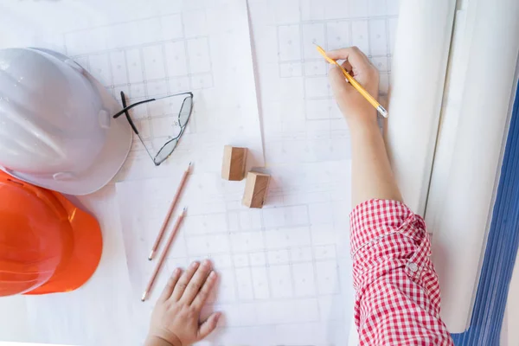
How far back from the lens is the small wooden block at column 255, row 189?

~97.4 cm.

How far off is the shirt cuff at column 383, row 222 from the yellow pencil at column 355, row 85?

~23.0 cm.

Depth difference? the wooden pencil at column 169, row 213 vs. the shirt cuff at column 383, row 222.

~17.5 cm.

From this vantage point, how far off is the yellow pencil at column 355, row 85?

~92.3 cm.

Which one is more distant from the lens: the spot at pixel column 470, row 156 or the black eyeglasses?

The black eyeglasses.

